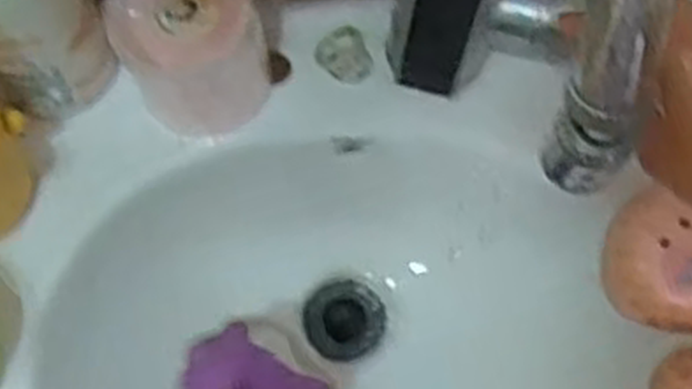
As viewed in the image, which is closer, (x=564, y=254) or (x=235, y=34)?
(x=235, y=34)

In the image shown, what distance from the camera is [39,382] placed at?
596 mm

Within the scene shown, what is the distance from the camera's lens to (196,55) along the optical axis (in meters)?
0.558

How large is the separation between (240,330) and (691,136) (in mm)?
254

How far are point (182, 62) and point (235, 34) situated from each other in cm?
3.4

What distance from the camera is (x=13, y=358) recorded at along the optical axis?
592mm

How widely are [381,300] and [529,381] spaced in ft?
0.390

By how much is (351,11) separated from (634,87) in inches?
15.46

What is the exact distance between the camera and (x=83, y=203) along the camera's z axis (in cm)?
64.0

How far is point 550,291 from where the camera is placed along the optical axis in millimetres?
700

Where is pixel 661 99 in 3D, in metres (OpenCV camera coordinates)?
(0.131, -0.040, 0.434)

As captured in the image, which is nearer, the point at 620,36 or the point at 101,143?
the point at 620,36

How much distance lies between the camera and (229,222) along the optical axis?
728mm

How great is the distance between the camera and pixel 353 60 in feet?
2.113

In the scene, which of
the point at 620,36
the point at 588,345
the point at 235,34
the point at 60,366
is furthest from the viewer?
the point at 588,345

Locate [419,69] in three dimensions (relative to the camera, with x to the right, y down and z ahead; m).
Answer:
(0.043, -0.074, 0.602)

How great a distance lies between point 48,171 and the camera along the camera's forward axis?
0.619 meters

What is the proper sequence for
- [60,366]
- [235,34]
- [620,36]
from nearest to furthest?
1. [620,36]
2. [235,34]
3. [60,366]

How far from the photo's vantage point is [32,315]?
0.603 meters

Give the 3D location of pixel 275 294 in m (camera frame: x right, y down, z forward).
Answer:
(-0.052, 0.073, 0.744)

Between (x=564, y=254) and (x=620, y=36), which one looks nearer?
(x=620, y=36)

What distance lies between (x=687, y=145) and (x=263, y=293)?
15.20 inches

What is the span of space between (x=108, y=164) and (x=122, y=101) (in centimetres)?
4.3
